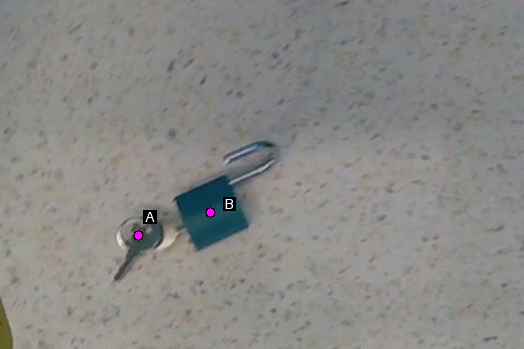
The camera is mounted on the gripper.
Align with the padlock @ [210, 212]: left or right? left
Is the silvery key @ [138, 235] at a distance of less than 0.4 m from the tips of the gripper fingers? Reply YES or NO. YES
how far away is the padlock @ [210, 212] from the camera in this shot 0.242 m
